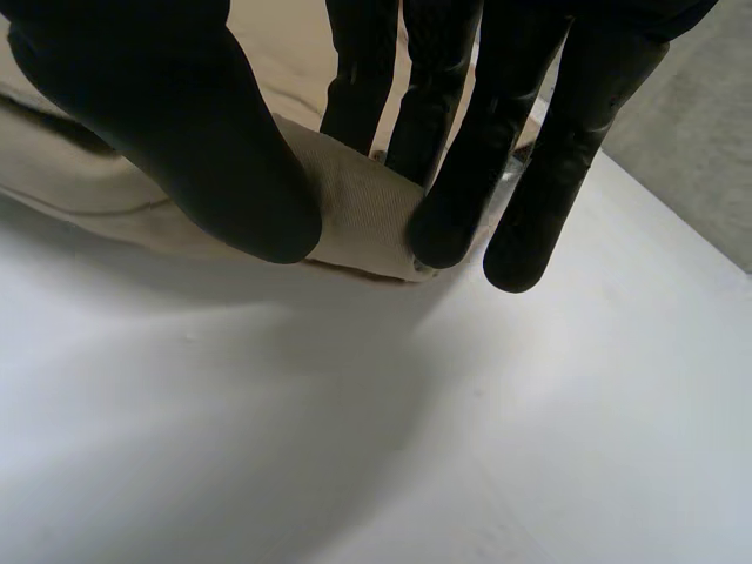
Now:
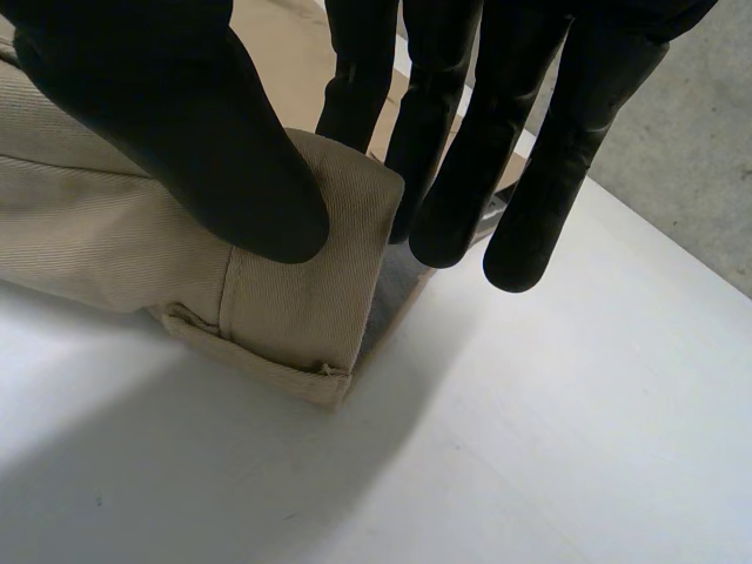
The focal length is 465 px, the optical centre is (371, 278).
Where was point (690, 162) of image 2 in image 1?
out of view
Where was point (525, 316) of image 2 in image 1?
[699, 508]
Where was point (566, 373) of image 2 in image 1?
out of view
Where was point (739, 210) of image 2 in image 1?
out of view
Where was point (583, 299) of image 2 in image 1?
out of view
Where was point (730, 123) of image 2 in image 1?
out of view
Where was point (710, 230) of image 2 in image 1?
out of view
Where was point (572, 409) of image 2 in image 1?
out of view
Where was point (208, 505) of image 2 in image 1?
out of view
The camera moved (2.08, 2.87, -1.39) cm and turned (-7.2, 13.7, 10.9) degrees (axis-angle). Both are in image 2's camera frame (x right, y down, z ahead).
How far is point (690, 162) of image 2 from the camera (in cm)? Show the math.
Match in image 1: out of view, so can't triangulate
Depth by eye ≈ 55.6 cm
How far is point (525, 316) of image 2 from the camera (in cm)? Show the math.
Match in image 1: (699, 508)
Lens distortion: small
With the camera's turn undone = (699, 508) rotated by (7.2, -13.7, -10.9) degrees = (570, 371)
Parallax in y = 371 - 316 = 55 px
Pixels from centre = 371 - 278 = 93 px
Depth = (focal length * move down - pixels from centre * move ahead) / parallax = (465 * 2.87 - 93 * (-1.39)) / 55 = (1334.55 - (-129.27)) / 55 = 1463.82 / 55 = 26.6 cm
